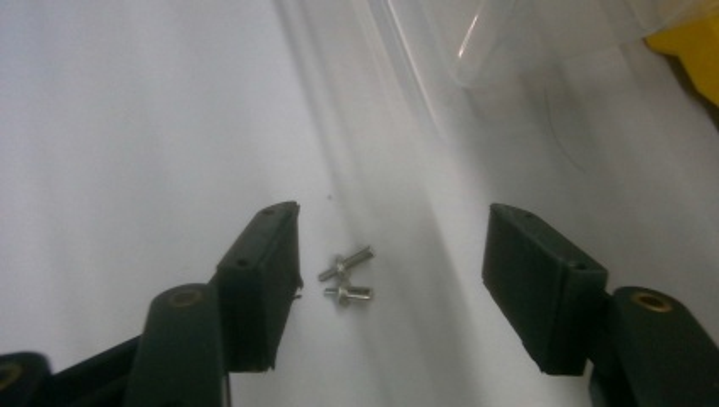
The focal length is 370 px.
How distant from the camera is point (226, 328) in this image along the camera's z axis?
0.218 ft

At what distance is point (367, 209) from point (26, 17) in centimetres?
15.6

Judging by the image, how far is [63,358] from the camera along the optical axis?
12.2 centimetres

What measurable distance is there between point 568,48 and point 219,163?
0.144 meters

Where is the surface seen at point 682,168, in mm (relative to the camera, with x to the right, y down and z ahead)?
(122, -13, 138)

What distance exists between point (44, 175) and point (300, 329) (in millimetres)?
110

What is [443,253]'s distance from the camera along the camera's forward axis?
0.429 feet

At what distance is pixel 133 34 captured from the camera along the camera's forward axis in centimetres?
14.6

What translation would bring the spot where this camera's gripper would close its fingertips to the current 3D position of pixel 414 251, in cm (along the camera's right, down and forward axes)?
(1.1, 1.1, 1.8)

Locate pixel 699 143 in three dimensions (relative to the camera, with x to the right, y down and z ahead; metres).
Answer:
(0.130, -0.023, 0.140)

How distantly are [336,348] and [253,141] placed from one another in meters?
0.080

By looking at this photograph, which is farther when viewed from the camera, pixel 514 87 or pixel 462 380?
pixel 514 87

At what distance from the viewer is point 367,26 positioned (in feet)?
0.485

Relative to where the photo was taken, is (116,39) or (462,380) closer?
(462,380)

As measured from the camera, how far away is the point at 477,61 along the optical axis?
0.145 m

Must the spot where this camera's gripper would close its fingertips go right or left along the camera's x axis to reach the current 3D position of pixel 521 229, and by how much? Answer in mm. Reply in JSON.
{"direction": "right", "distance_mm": 28}

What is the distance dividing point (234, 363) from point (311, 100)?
0.331ft

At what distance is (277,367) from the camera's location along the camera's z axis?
122 millimetres

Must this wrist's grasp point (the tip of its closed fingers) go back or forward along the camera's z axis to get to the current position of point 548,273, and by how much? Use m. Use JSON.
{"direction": "back", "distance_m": 0.040}

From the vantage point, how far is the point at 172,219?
0.132 m

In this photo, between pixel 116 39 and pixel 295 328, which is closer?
pixel 295 328

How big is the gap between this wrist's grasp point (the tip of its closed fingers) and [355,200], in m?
0.025

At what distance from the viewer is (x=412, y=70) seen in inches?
5.67

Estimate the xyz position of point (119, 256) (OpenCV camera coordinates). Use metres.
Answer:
(-0.084, 0.019, 0.129)

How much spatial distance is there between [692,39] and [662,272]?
8.3 centimetres
